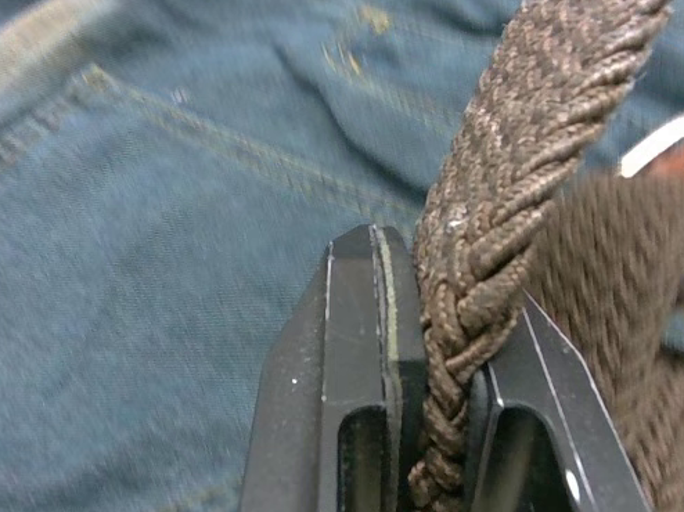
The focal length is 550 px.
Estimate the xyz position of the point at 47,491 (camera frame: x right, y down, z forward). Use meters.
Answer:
(-0.071, 0.057, 0.136)

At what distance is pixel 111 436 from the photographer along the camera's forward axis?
0.461 feet

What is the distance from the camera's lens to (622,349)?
0.09 metres

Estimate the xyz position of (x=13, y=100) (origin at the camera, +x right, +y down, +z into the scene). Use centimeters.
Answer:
(-12.4, -5.9, 20.8)

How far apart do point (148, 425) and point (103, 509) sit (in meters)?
0.02

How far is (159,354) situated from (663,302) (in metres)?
0.12

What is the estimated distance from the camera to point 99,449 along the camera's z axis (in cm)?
13.9

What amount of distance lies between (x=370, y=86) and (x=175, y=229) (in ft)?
0.27

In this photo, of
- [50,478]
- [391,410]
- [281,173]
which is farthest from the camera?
[281,173]

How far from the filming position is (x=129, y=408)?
0.473 feet

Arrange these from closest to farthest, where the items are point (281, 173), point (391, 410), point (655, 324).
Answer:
point (391, 410) → point (655, 324) → point (281, 173)

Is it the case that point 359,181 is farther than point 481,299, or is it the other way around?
point 359,181

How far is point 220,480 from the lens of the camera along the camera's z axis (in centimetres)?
12.8

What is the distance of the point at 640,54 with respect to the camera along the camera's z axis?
0.06 meters

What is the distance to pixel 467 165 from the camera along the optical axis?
0.07 metres

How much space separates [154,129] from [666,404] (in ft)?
0.59

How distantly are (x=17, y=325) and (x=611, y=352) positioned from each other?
159 millimetres

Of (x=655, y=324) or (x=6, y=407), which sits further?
(x=6, y=407)

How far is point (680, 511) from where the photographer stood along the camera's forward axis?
0.08 m

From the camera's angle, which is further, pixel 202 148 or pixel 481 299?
pixel 202 148

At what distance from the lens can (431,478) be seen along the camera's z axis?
0.06m

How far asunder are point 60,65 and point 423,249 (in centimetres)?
20.2

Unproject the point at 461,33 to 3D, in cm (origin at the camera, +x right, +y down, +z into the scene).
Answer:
(4.5, -8.3, 19.9)
